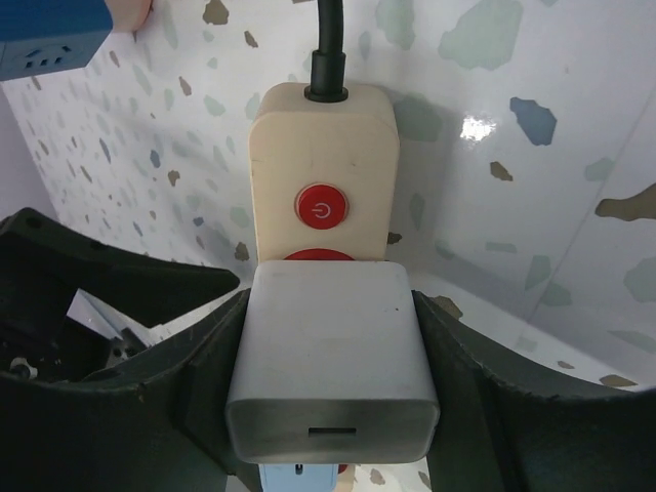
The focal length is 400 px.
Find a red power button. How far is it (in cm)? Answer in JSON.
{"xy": [322, 210], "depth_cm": 12.8}
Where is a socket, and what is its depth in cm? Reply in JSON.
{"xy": [326, 154], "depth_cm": 11.9}
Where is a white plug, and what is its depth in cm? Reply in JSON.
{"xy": [330, 328], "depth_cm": 11.8}
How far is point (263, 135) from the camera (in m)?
0.12
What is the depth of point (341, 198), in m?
0.12
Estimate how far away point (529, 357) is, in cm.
14.8
